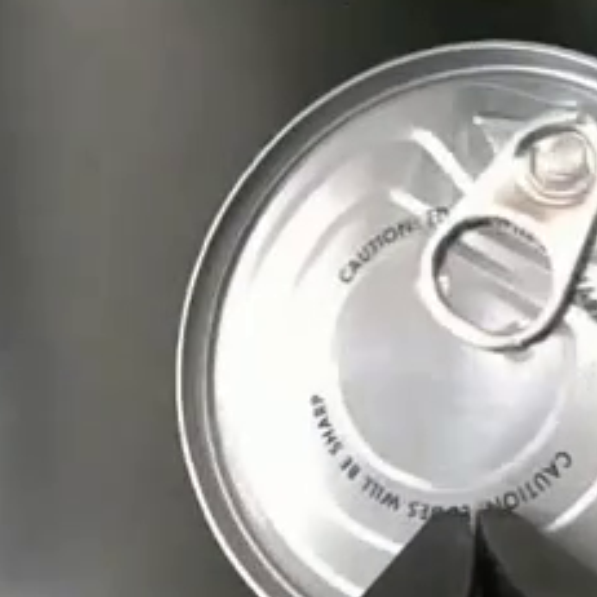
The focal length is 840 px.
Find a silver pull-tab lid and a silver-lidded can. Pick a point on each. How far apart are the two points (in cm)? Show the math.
Silver pull-tab lid: pixel (541, 192), depth ≈ 12.4 cm
Silver-lidded can: pixel (525, 368), depth ≈ 12.3 cm
Difference across the image ≈ 2.6 cm
Depth difference = 12.4 - 12.3 = 0.1 cm
Total distance = √(difference across the image² + depth difference²) = √(2.6² + 0.1²) = 2.6 cm
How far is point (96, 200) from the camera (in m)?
0.179
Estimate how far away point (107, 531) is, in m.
0.169
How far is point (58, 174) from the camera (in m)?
0.184
